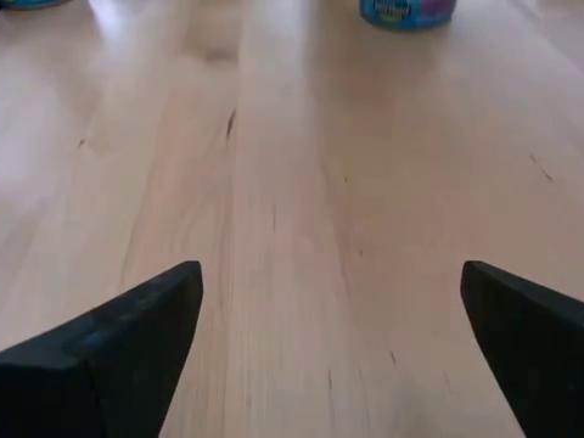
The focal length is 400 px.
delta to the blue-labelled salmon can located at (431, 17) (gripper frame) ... Right 10.0 cm / up 9.7 cm / forward 25.4 cm
